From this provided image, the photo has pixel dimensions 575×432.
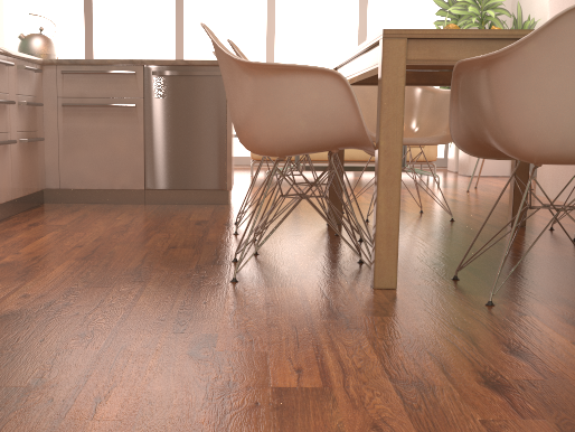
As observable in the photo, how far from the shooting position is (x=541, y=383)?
207cm

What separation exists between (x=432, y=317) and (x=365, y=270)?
87cm

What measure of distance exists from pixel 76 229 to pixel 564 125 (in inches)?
104

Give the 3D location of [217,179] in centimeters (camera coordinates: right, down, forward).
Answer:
(-45, -23, 632)

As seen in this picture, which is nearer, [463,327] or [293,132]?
[463,327]

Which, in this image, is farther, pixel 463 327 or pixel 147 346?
pixel 463 327

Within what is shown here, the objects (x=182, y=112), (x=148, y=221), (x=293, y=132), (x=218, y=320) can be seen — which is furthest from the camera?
(x=182, y=112)

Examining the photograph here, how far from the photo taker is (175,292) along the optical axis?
3.08m

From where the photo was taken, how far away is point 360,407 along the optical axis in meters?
1.86

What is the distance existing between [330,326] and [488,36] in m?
1.11

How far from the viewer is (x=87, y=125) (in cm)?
626

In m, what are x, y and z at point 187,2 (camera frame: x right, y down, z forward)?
(-1.12, -2.36, 11.24)

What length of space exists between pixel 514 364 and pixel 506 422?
46 centimetres

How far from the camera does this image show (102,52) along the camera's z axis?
1126cm

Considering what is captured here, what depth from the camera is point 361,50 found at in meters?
3.73

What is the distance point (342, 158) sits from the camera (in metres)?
5.17

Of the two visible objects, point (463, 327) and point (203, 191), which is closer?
point (463, 327)

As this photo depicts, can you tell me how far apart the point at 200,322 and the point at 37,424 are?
95 centimetres

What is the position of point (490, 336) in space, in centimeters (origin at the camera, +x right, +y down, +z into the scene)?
(51, 31, 253)

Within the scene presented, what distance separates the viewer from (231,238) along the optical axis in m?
4.52

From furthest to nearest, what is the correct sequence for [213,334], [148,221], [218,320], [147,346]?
[148,221], [218,320], [213,334], [147,346]

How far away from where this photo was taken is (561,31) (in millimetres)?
2836

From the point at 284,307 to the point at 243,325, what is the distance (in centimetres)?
29
